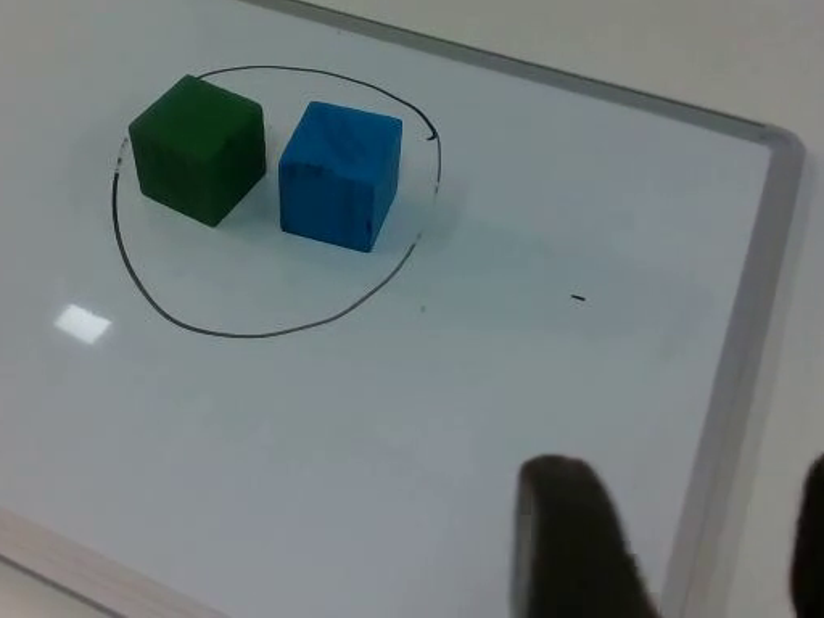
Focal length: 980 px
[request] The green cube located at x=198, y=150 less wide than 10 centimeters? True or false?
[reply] true
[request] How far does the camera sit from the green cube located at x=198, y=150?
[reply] 481 millimeters or so.
